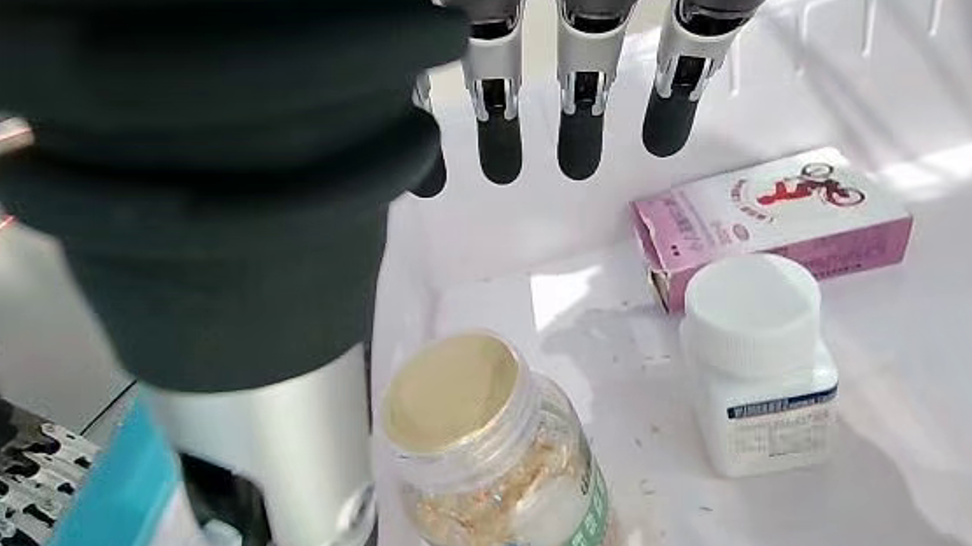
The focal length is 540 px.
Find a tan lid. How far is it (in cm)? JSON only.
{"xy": [452, 392], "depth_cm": 13.1}
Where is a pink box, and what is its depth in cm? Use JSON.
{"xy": [773, 224], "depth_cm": 24.4}
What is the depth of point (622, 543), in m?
0.170
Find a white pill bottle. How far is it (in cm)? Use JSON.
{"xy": [760, 364], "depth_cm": 15.2}
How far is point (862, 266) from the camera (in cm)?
24.1
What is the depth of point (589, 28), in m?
0.127
